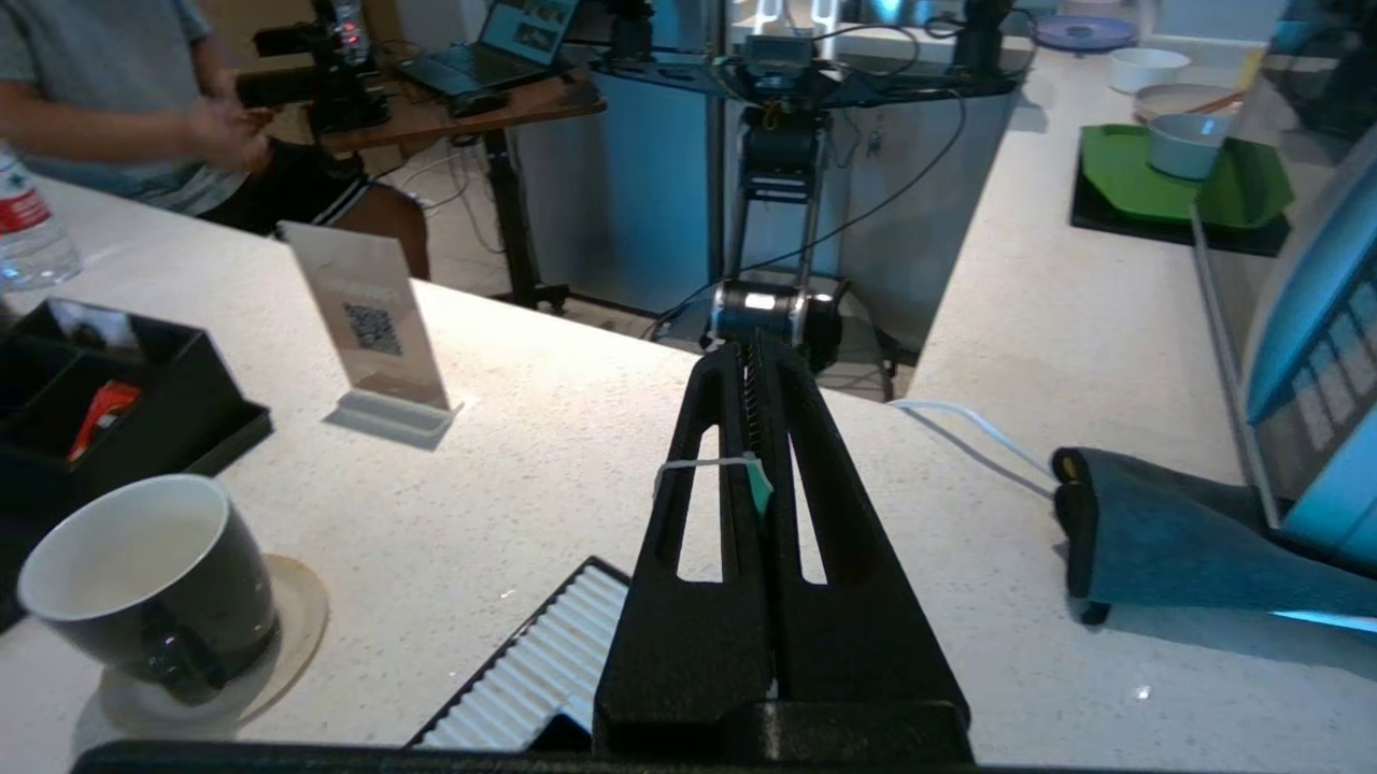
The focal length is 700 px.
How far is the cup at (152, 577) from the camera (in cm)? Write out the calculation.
Real size ≈ 12.0 cm
Edge pixels: (83, 508), (245, 670)
Apparent size = √((245 - 83)² + (670 - 508)²) = 229 px
Distance from the camera = focal length · real size / apparent size = 700 · 12.0 / 229 = 36.7 cm
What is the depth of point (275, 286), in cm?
71.4
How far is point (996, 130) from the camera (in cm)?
131.8
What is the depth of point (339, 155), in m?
1.348
